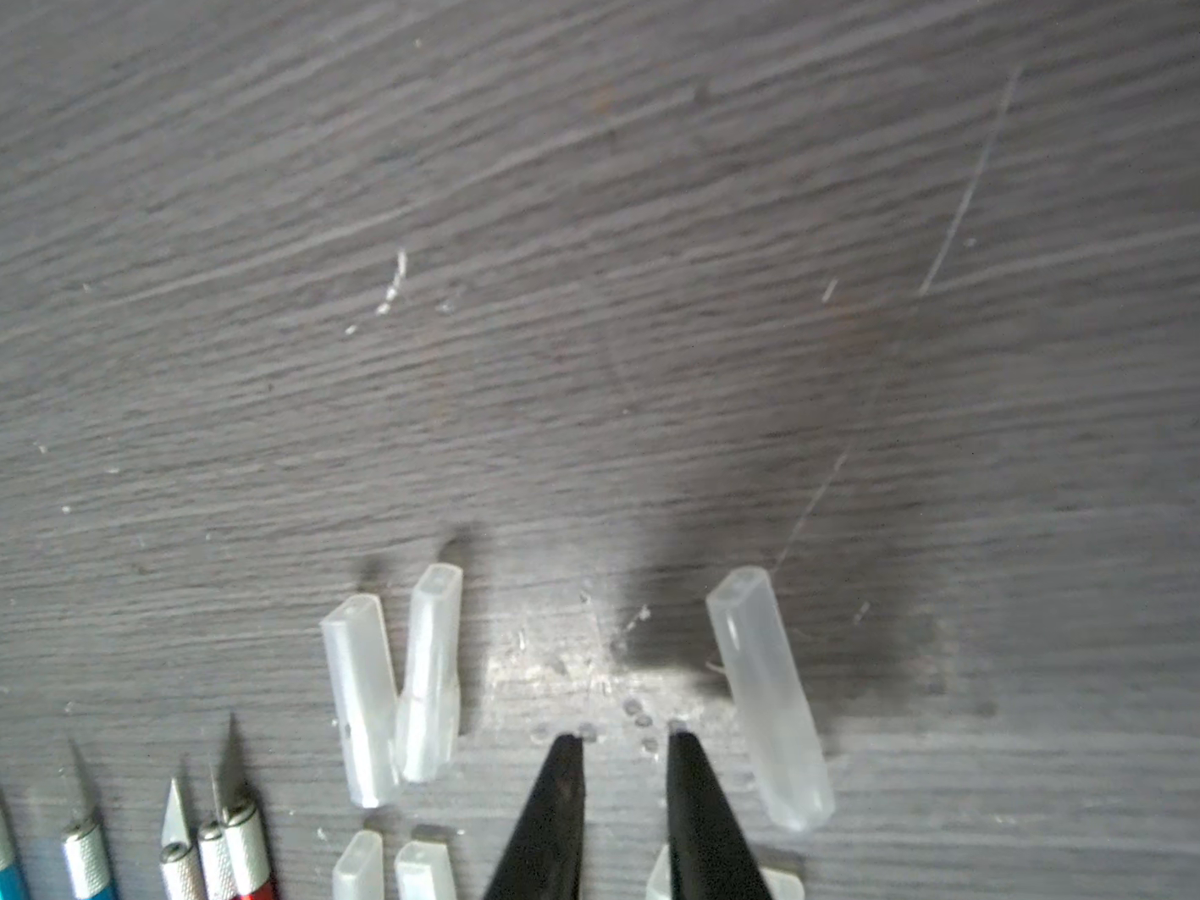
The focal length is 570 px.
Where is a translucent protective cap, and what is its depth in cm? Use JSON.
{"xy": [356, 634], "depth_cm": 12.3}
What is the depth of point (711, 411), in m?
0.10
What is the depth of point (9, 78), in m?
0.12
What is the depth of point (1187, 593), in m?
0.08
